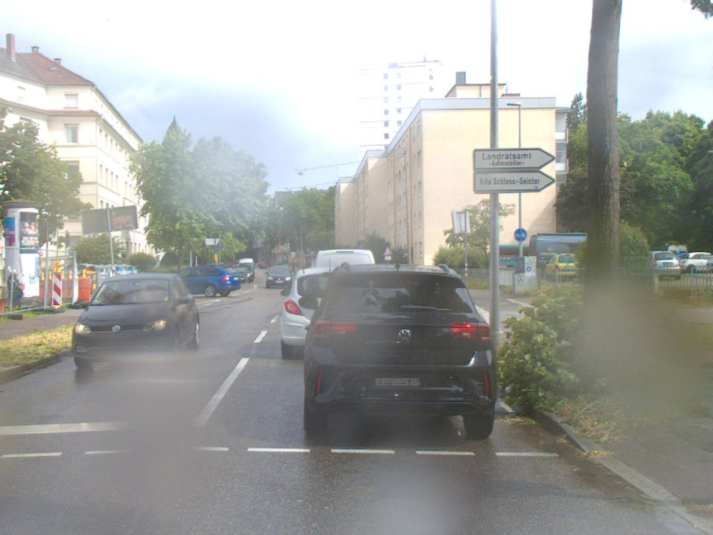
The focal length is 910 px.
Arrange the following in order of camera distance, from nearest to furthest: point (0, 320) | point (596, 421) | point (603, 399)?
1. point (596, 421)
2. point (603, 399)
3. point (0, 320)

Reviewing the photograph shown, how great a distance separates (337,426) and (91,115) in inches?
2853

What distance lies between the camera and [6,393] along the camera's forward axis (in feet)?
39.5

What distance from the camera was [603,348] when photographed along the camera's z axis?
9451mm

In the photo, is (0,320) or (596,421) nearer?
(596,421)

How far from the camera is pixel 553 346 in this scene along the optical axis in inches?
385

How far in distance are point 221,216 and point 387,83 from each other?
171ft

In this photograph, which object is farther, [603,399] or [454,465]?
[603,399]

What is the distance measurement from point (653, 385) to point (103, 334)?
8658 millimetres

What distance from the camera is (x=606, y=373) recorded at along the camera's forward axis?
31.2 ft

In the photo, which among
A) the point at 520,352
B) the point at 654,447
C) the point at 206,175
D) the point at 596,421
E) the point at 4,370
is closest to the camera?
the point at 654,447

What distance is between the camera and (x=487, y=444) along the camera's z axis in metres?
7.95

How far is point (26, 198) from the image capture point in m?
40.8

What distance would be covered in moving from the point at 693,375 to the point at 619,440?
12.2 ft

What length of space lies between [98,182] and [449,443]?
72736 millimetres

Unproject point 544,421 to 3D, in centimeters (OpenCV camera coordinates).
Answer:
(192, 150, 936)

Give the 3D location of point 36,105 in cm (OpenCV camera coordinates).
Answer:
(-2659, -1281, 7453)

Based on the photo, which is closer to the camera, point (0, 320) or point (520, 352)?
point (520, 352)

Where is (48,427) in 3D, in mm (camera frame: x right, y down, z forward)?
(-3103, 1530, 9021)

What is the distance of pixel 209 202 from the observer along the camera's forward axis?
64.1m

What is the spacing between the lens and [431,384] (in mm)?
7823

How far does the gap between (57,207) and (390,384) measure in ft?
147

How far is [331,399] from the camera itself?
25.8 feet
